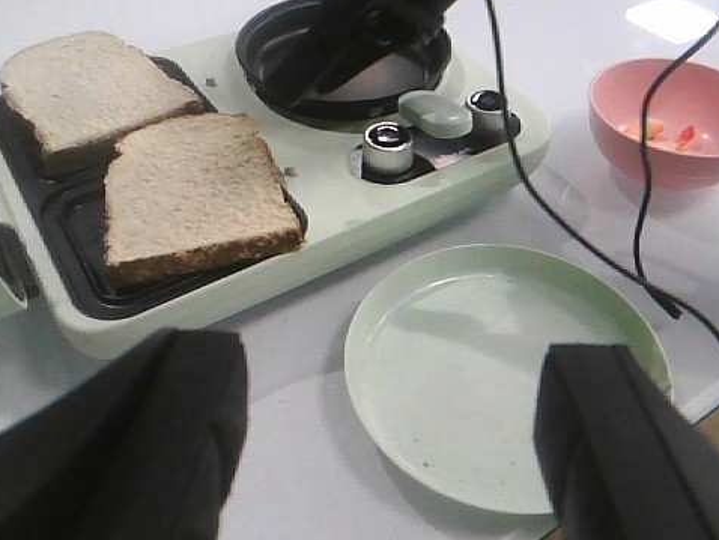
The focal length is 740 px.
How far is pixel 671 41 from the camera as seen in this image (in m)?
0.722

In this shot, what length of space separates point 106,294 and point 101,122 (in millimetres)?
142

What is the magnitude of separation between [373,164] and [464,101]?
11.2cm

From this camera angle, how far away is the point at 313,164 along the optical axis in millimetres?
489

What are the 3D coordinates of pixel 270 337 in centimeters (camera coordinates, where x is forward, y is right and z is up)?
(46.3, -5.5, -4.1)

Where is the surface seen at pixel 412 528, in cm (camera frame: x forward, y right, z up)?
(37.9, 2.7, -12.9)

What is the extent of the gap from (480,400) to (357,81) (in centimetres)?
27.0

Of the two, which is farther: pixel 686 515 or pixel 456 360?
pixel 456 360

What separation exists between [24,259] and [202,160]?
0.116m

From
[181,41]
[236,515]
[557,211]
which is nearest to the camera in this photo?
[236,515]

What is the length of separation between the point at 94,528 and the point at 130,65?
519mm

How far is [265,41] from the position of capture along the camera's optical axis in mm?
591

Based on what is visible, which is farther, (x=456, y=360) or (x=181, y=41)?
(x=181, y=41)

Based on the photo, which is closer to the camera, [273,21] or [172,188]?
[172,188]

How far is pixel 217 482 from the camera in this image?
10.1cm

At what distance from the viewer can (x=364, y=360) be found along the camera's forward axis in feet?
1.448

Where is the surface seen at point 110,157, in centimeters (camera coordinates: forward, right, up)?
(49.2, -16.3, 7.5)

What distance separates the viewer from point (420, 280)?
0.479 meters

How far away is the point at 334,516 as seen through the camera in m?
0.385

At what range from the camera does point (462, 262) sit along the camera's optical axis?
48.7cm

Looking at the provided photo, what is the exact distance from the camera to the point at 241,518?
0.387 m

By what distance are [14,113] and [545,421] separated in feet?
1.618

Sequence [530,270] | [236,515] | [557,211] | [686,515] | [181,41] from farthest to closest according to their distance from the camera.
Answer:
1. [181,41]
2. [557,211]
3. [530,270]
4. [236,515]
5. [686,515]
